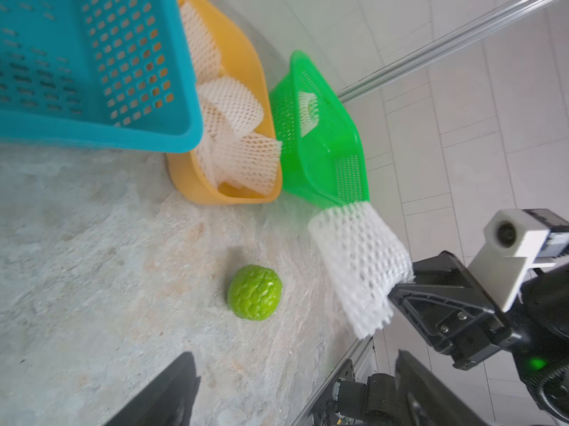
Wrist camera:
Question: Would nudging the fruit at pixel <254, 295> a little to the right in the camera's view make the gap between the fruit at pixel <254, 295> and the gripper larger or smaller?
Answer: Smaller.

Question: If the gripper moved sideways into the fruit at pixel <254, 295>, which side of the gripper, left or right, would trail behind the contact, as the camera sees it?
Answer: Right.

